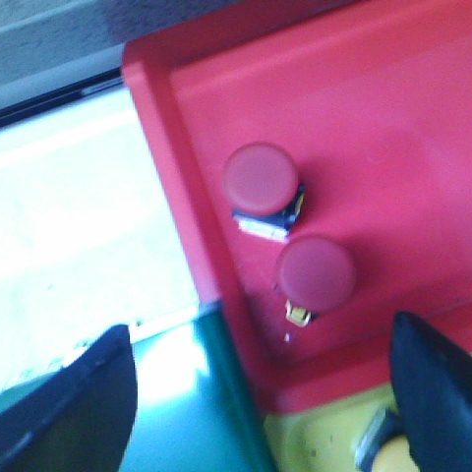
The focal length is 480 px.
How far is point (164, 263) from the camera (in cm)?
31.2
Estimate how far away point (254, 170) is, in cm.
23.7
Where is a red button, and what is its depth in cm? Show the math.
Position in the image: (262, 182)
Edge pixels: (224, 179), (298, 179)
Apparent size = 298 − 224 = 74 px
True size ≈ 3.6 cm
Depth = focal length × true size / apparent size = 480 × 3.6 / 74 = 23.4 cm
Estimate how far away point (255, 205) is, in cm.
23.5
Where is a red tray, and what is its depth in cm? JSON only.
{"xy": [421, 113], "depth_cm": 31.5}
